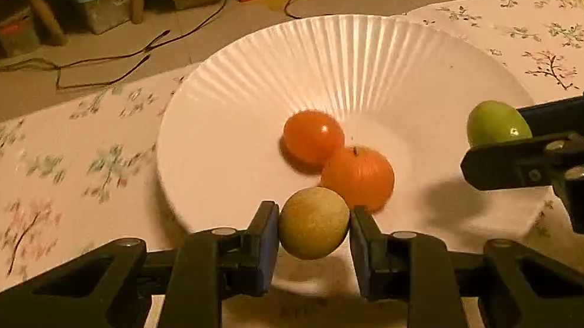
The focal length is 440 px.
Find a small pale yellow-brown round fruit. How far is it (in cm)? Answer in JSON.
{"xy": [314, 216], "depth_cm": 14.2}
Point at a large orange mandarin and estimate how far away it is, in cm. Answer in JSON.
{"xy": [357, 173], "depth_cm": 21.1}
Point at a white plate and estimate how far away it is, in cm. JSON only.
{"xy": [400, 83], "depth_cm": 28.8}
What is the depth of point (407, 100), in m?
0.281
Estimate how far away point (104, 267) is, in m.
0.083
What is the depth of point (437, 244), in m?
0.096
